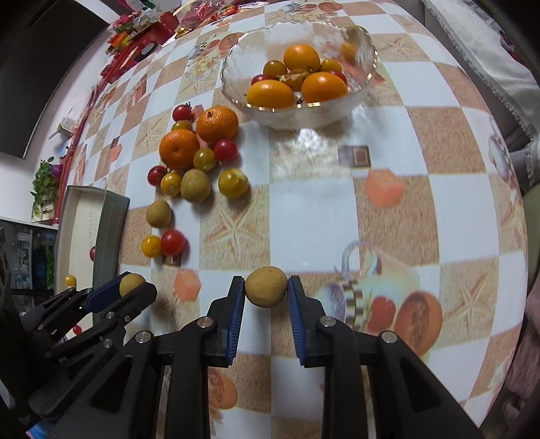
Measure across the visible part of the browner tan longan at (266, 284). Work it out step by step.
Real size ≈ 2.4 cm
Opposite edges: (266, 266), (266, 308)
Size in pixels = 308 - 266 = 42 px
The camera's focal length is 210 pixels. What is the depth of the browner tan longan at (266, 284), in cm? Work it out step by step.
Depth = focal length · real size / size in pixels = 210 · 2.4 / 42 = 12.0 cm
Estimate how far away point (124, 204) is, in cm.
20.6
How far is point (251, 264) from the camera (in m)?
0.154
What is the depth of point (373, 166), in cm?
13.3
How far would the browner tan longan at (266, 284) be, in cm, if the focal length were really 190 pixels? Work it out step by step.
Depth = focal length · real size / size in pixels = 190 · 2.4 / 42 = 10.9 cm
